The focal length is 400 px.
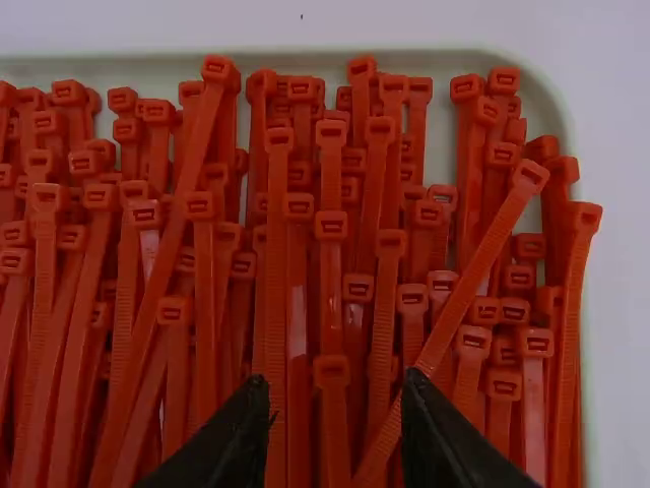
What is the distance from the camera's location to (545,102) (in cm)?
12.9

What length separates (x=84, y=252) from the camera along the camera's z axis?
0.393ft

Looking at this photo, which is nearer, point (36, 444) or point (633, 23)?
point (36, 444)

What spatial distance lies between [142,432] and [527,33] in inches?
7.27

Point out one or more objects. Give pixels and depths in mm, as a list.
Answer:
- tray [488,62]: 132 mm

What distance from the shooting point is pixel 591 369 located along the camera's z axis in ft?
0.38

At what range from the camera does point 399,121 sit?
0.12 metres

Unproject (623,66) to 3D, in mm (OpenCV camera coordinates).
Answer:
(104, -65, 141)

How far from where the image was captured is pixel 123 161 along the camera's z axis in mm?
139

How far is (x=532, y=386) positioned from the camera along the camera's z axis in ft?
0.36

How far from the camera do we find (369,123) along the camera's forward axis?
0.12m

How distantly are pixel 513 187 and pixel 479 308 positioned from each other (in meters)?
0.04

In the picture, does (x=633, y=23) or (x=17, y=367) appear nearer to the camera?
(x=17, y=367)

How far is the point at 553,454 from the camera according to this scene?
109 millimetres

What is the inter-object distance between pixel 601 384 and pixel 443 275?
64mm

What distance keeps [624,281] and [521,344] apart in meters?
0.05

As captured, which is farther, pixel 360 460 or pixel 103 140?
pixel 103 140

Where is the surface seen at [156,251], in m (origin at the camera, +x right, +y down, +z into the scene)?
(-0.053, 0.001, 0.118)
